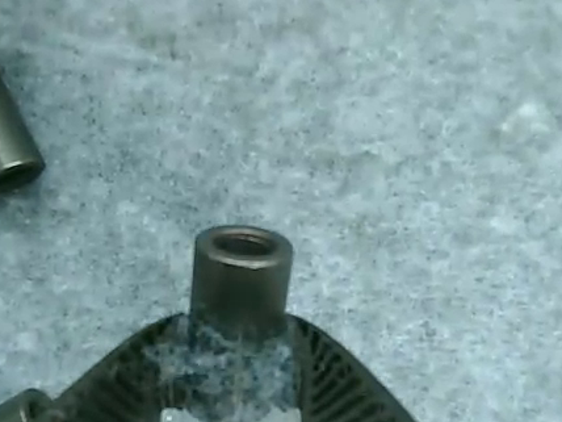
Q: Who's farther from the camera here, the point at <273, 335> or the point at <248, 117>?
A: The point at <248, 117>
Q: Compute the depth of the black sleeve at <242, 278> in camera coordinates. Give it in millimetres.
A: Around 103 millimeters
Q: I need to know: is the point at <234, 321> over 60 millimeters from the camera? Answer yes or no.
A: Yes
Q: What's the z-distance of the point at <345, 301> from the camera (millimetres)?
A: Around 154 millimeters
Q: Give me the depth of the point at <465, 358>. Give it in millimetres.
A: Around 154 millimeters
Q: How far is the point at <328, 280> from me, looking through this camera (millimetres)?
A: Around 154 millimeters
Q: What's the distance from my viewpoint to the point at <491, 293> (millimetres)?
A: Around 154 millimeters
